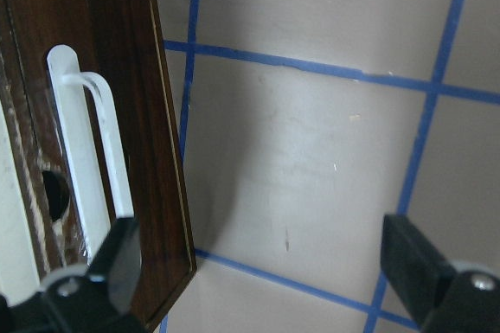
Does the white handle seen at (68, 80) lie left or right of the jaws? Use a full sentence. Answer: In this image, the white handle seen at (68, 80) sits on the gripper's left.
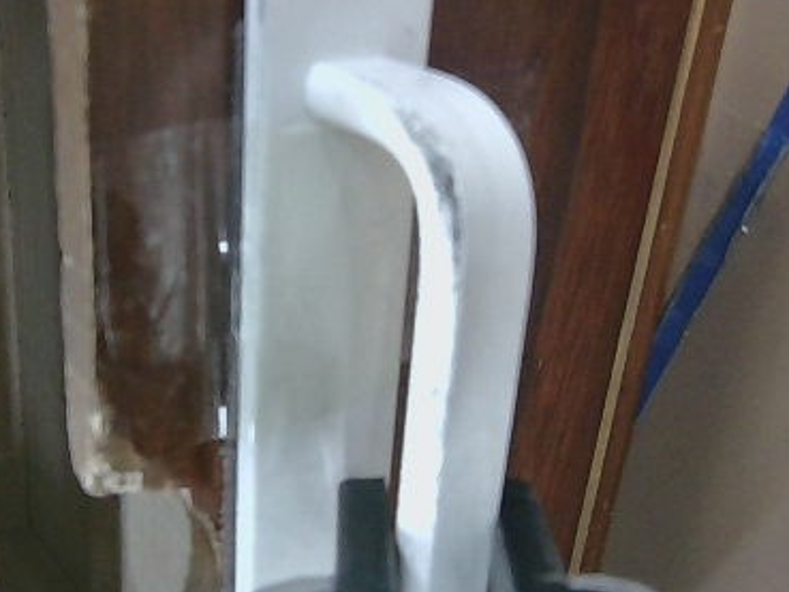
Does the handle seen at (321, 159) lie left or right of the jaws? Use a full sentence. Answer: In this image, the handle seen at (321, 159) sits on the gripper's left.
